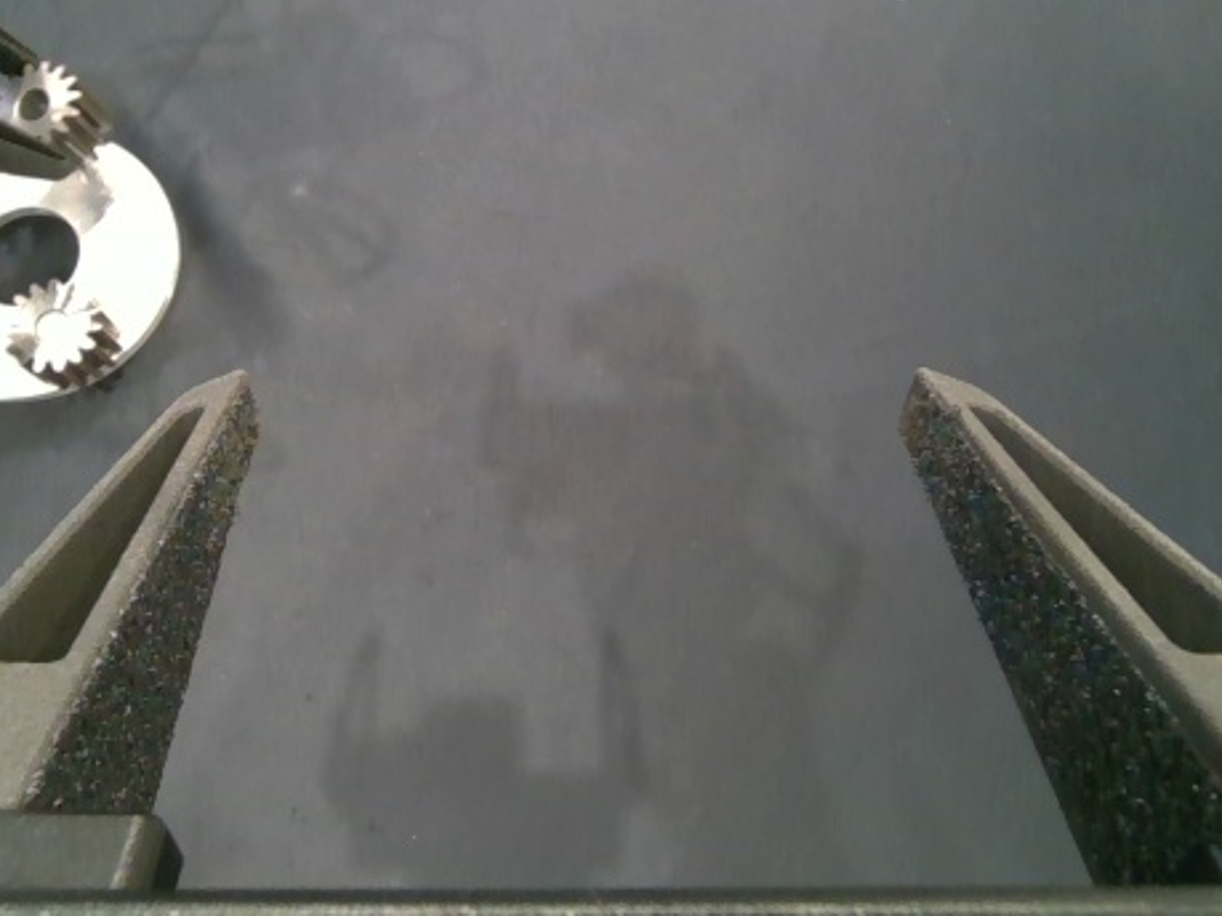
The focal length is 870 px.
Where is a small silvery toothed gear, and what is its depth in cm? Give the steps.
Pixel: (46, 105)
Opposite edges: (39, 140), (71, 75)
Size in pixels = √((71 - 39)² + (140 - 75)²) = 72 px
Physical size ≈ 3.1 cm
Distance from the camera = focal length × physical size / size in pixels = 870 × 3.1 / 72 = 37.5 cm
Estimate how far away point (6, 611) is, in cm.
8.1
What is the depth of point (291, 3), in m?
0.448
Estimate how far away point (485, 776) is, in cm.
35.7
